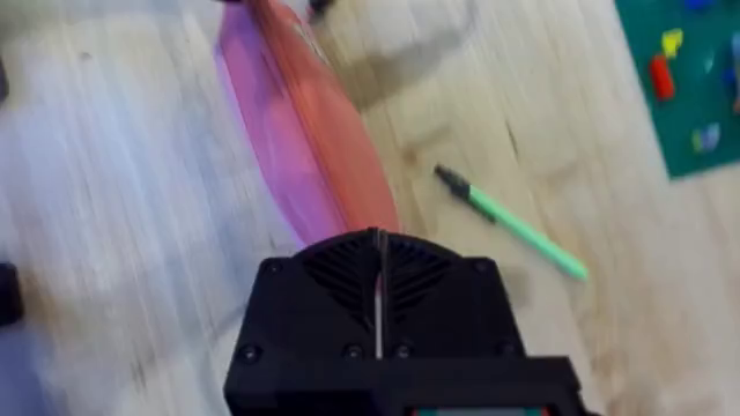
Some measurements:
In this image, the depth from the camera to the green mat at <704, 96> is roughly 13.7 inches.
